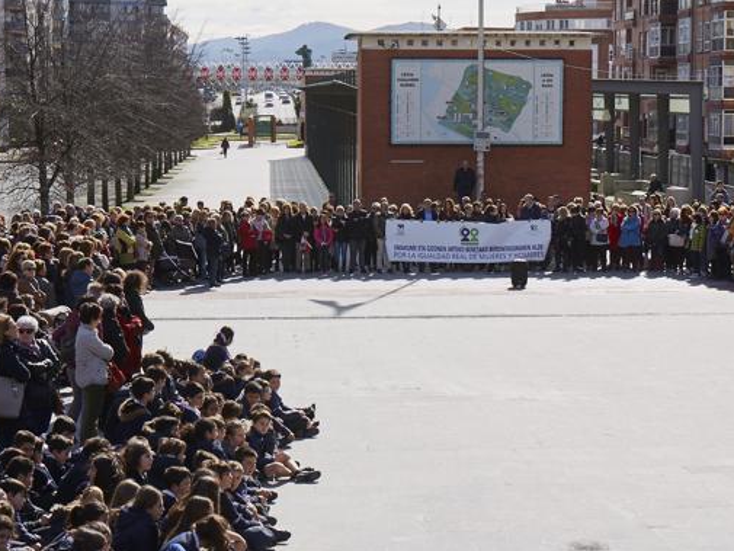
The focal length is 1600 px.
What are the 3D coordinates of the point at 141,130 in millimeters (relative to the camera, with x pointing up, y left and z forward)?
(4593, 7118, 50602)

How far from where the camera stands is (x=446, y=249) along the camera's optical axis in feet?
116

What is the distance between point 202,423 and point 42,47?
107 ft

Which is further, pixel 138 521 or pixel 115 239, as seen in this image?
pixel 115 239

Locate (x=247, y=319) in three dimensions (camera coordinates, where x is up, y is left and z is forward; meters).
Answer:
(-0.77, 2.10, 28.15)

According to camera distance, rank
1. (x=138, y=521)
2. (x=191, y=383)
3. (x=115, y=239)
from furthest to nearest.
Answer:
(x=115, y=239) → (x=191, y=383) → (x=138, y=521)

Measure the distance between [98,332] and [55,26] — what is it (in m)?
34.9

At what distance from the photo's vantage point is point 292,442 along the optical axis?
17589mm

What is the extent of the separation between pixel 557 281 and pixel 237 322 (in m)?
9.11

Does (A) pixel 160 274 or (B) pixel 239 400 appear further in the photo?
(A) pixel 160 274

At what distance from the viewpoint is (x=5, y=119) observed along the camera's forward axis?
5041cm

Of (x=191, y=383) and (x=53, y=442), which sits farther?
(x=191, y=383)

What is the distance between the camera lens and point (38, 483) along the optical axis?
12784 millimetres

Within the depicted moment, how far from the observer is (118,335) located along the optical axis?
1708 centimetres

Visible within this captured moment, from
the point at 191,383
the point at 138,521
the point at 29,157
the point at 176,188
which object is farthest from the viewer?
the point at 176,188

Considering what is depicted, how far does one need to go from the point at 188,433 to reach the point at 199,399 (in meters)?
1.69

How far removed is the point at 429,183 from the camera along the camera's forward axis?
146 feet

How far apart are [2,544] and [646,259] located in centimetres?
2776

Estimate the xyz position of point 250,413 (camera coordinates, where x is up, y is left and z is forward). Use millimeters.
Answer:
(-1382, 1164, 16015)

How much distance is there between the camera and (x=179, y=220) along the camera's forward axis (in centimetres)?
3302

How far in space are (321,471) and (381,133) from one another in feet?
94.5

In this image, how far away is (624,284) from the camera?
33.6 meters

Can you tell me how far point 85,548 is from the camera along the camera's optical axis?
9639 mm
